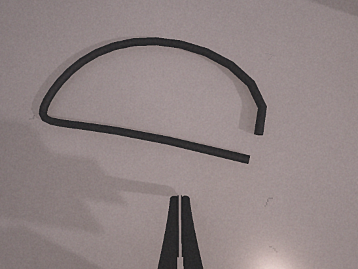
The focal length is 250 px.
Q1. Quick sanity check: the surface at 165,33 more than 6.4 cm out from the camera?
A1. Yes.

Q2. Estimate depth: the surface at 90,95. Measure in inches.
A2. 5.8

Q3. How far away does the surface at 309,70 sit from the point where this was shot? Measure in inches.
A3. 5.0

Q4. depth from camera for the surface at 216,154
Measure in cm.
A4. 12.3

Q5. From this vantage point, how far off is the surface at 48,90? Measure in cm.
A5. 14.9

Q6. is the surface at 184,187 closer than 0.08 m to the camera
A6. No.

